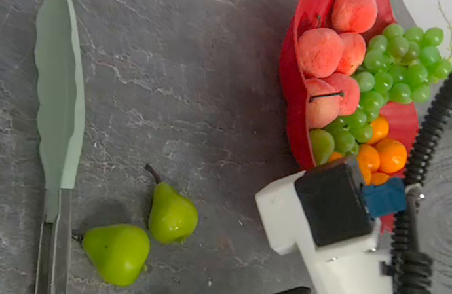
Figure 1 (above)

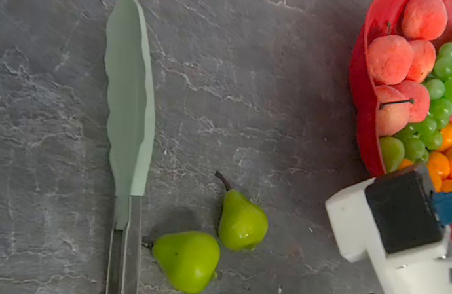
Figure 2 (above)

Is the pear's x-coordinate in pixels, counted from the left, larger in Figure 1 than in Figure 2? no
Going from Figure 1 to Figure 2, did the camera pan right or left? left
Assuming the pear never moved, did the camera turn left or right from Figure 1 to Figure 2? left
